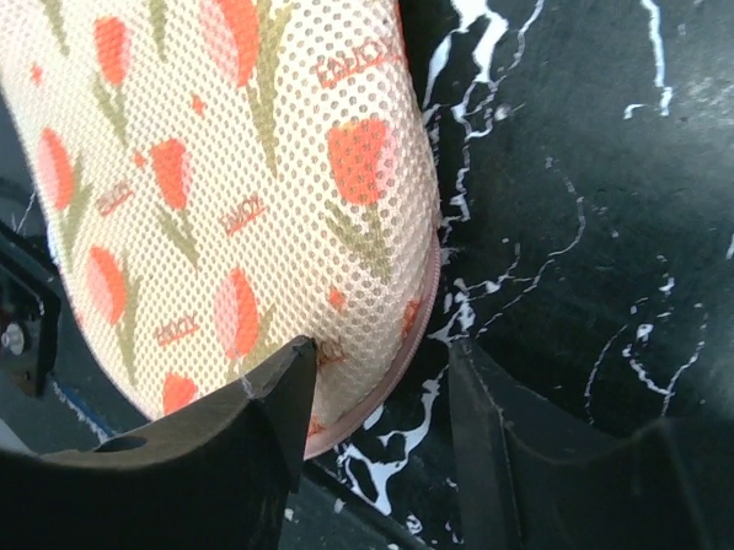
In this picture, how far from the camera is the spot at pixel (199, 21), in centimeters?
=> 15.5
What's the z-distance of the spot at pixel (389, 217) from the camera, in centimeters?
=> 13.6
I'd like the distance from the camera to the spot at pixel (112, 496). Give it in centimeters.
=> 4.8
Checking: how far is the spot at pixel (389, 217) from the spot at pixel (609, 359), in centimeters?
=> 7.3
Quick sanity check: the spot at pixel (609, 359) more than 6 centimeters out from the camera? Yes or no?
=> Yes.
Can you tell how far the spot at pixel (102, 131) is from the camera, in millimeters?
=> 192
